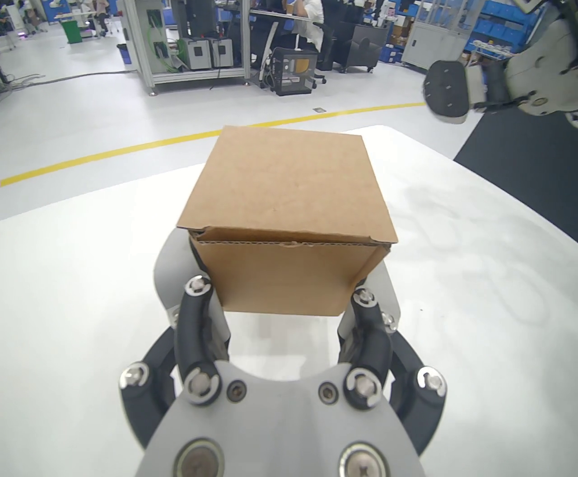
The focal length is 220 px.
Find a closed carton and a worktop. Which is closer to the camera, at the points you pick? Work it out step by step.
Closed carton: pixel (284, 198), depth ≈ 8.8 cm
Worktop: pixel (90, 271), depth ≈ 20.9 cm
Comparison: 8.8 < 20.9
Closer: closed carton
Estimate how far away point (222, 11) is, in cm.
275.2
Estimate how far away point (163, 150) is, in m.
1.567
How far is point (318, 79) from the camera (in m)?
3.092
